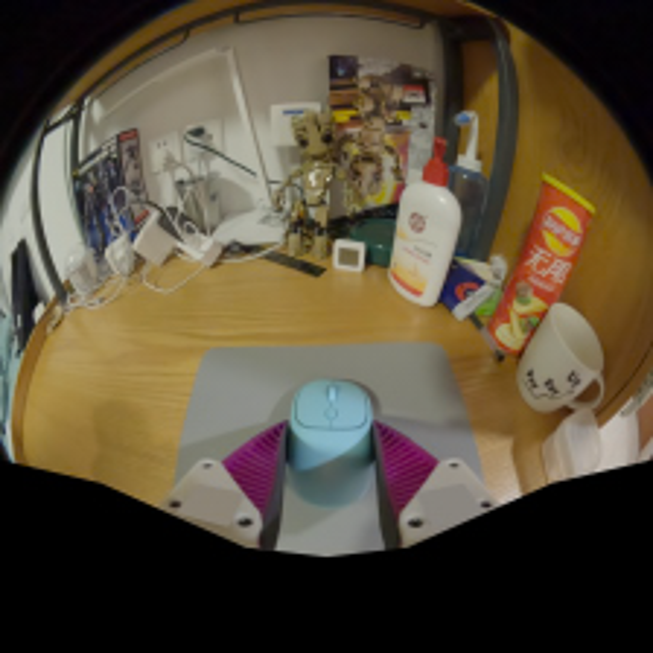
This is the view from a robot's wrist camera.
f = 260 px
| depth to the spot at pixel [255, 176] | 15.7 in. |
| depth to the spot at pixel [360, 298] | 12.5 in. |
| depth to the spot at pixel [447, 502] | 2.6 in. |
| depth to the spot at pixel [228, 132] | 14.1 in. |
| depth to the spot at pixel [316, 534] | 5.4 in. |
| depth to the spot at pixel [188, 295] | 12.9 in. |
